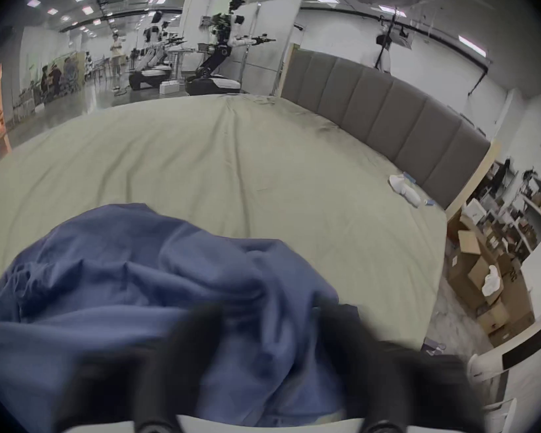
How far are the surface at (396, 276) and the surface at (361, 176) from each other (cm)? Roughly is fine.

They're about 31 cm apart.

What distance is the surface at (391, 98) from the camera at (cm)? Roughly is fine.

The depth is 58 cm.

How far does the camera sit from the surface at (361, 176) (cm)? Roughly is fine.

Roughly 48 cm.

Checking: how far is the surface at (252, 294) from my camera right now (cm)? Roughly is fine.

That's 13 cm.

So how far away from us is the surface at (396, 276) in this picture (cm)? Roughly is fine.

It's about 26 cm away.

Judging by depth only, is the surface at (200, 232) nearer to the viewer than the surface at (330, 89)?

yes

I want to know how far the surface at (191, 77) is from the camera. Use cm. Roughly is fine.

Estimated at 185 cm.

